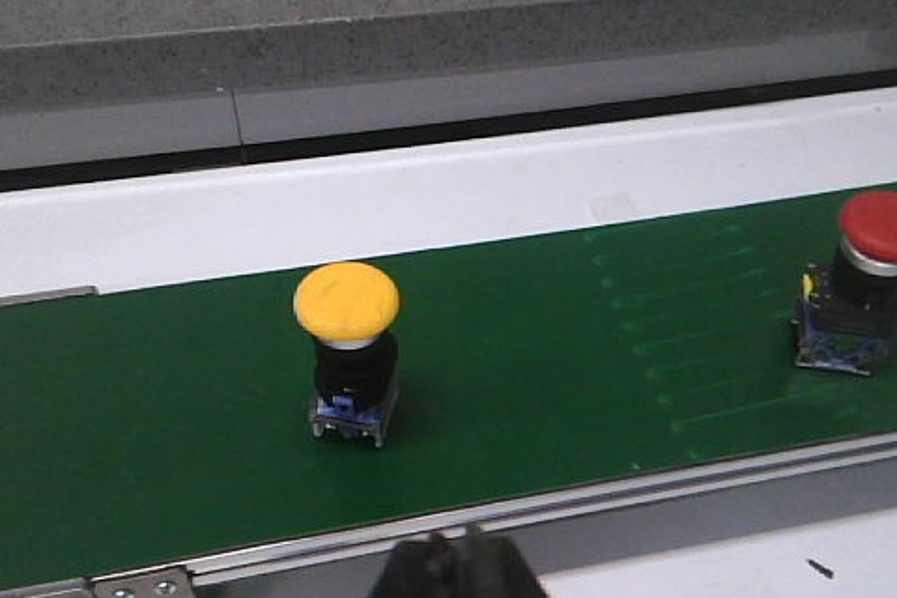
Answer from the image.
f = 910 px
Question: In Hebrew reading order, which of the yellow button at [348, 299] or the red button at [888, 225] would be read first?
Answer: the red button

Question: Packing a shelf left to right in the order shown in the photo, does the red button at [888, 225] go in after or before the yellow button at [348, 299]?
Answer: after

